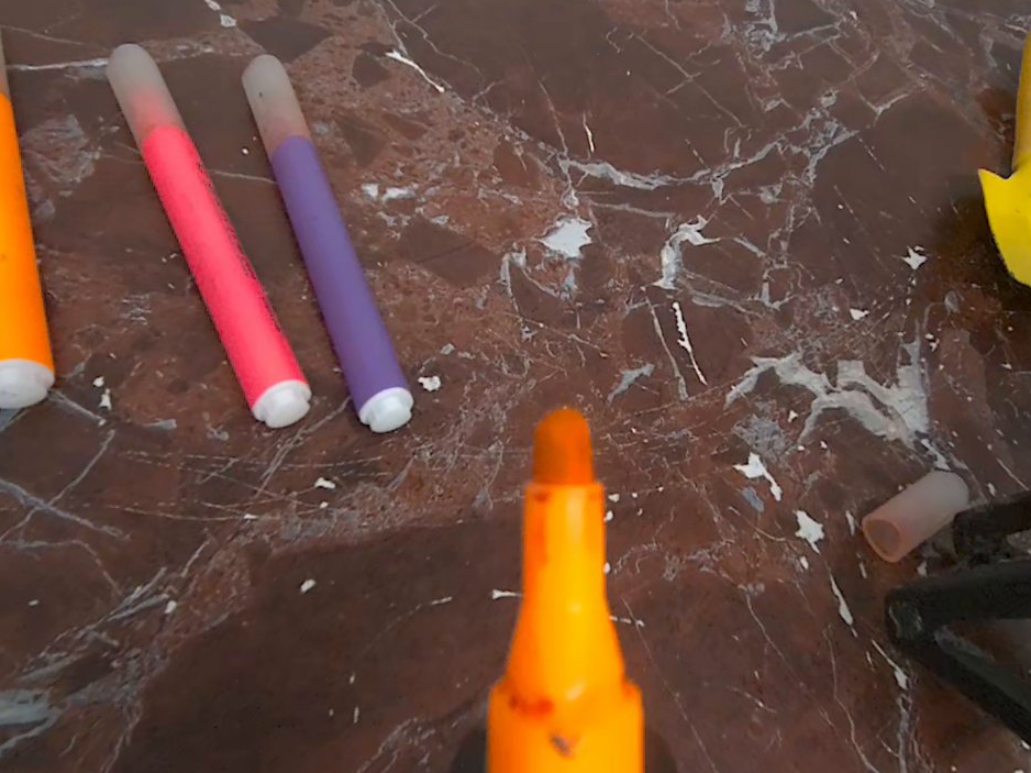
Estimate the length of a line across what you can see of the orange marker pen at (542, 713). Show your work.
Actual size ≈ 1.5 cm
Edges: (488, 713), (642, 713)
Size in the image = 642 - 488 = 154 px
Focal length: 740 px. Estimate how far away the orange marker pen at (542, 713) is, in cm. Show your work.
Distance = focal length × actual size / size in the image = 740 × 1.5 / 154 = 7.2 cm
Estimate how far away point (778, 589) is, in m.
0.223
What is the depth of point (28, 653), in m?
0.164
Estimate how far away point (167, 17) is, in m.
0.270
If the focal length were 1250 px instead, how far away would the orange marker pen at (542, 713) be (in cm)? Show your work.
Distance = focal length × actual size / size in the image = 1250 × 1.5 / 154 = 12.2 cm
